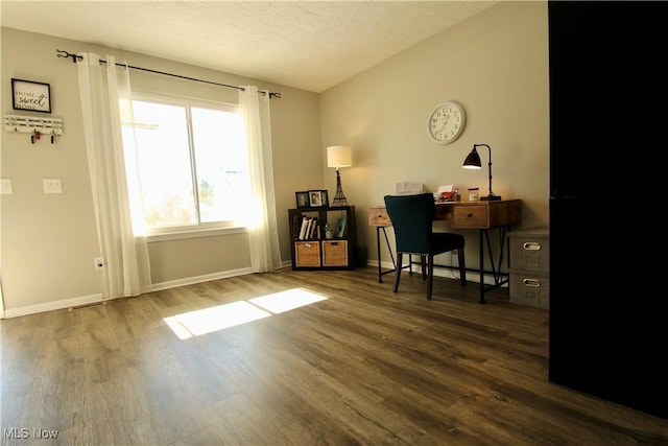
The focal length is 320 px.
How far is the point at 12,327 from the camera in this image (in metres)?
2.44

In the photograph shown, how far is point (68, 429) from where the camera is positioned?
48.9 inches

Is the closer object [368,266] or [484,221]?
[484,221]

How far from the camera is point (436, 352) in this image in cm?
173

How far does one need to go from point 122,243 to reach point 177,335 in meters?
1.48

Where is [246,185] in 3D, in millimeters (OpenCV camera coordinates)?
(-1086, -468, 3984)

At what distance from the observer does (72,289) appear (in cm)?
294

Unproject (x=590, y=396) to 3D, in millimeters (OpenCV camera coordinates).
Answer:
(1028, 695, 1283)

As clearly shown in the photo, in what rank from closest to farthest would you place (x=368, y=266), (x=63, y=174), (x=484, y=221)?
1. (x=484, y=221)
2. (x=63, y=174)
3. (x=368, y=266)

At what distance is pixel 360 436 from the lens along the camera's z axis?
114 cm

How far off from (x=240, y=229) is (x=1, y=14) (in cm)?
269

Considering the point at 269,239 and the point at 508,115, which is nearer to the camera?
the point at 508,115

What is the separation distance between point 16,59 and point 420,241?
12.2 feet

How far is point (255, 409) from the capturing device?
1.31 meters

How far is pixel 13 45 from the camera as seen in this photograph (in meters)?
2.69

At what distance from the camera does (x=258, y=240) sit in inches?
157

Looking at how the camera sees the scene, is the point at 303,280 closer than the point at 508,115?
No

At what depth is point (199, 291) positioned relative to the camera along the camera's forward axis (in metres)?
3.25

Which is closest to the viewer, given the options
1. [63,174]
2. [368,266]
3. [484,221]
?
[484,221]

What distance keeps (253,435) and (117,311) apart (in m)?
2.18

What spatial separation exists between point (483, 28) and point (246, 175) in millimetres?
2905

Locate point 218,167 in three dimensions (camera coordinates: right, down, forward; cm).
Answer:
(-140, -67, 388)

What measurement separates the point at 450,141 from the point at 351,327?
6.84 ft
